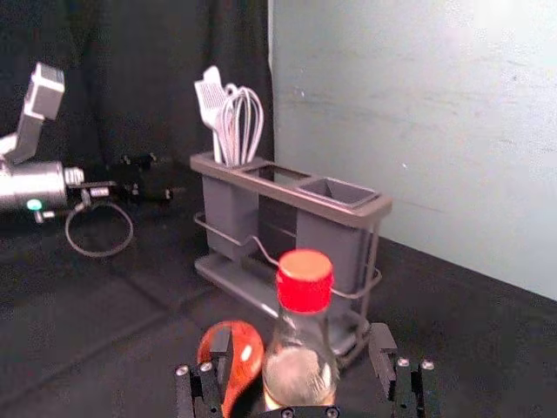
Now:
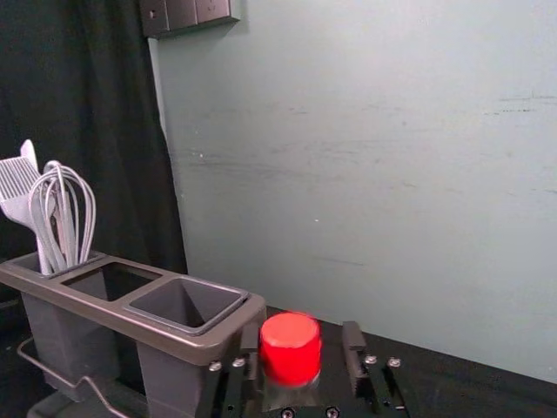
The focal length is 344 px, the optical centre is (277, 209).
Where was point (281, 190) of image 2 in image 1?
[375, 133]
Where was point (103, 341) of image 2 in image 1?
[252, 222]
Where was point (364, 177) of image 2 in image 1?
[460, 128]
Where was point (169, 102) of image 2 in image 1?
[278, 40]
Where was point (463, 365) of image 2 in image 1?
[528, 294]
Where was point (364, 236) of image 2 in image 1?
[449, 185]
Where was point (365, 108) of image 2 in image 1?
[475, 59]
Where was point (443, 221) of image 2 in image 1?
[534, 179]
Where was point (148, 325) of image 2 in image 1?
[316, 200]
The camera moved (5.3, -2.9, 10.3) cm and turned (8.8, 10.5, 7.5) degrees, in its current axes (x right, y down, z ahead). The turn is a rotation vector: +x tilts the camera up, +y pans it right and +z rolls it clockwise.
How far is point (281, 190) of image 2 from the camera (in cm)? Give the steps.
In image 1: (375, 133)
Lens distortion: small
Without the rotation = (375, 133) rotated by (-8.8, -10.5, -7.5) degrees = (301, 181)
Parallax in x = 301 - 281 = 20 px
Pixels from centre = 301 - 277 = 24 px
Depth = (focal length · move right - pixels from centre · move ahead) / parallax = (344 · 5.3 - 24 · 10.3) / 20 = (1823.2 - 247.2) / 20 = 1576 / 20 = 78.8 cm
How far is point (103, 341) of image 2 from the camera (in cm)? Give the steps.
In image 1: (252, 222)
Lens distortion: small
Without the rotation = (252, 222) rotated by (-8.8, -10.5, -7.5) degrees = (192, 284)
Parallax in x = 192 - 103 = 89 px
Pixels from centre = 192 - 277 = -85 px
Depth = (focal length · move right - pixels from centre · move ahead) / parallax = (344 · 5.3 - (-85) · 10.3) / 89 = (1823.2 - (-875.5)) / 89 = 2698.7 / 89 = 30.3 cm
